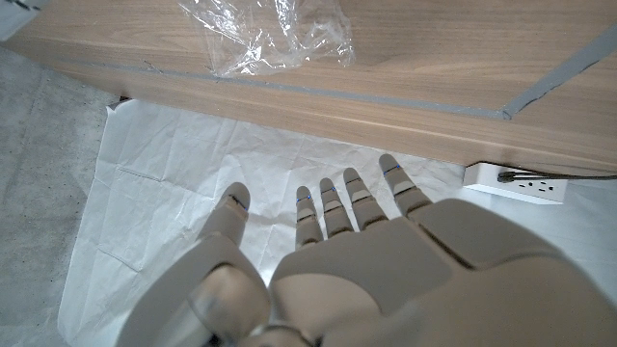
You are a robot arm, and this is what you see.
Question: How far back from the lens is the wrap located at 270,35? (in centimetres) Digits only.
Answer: 23.4

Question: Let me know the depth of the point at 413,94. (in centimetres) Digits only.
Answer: 28.0

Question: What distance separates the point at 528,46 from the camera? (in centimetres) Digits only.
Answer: 16.8

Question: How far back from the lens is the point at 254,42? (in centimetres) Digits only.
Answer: 25.5

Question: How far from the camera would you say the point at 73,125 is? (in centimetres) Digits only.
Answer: 82.9

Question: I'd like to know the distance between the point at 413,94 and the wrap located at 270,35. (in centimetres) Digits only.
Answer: 19.0

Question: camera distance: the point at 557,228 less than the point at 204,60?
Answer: Nope

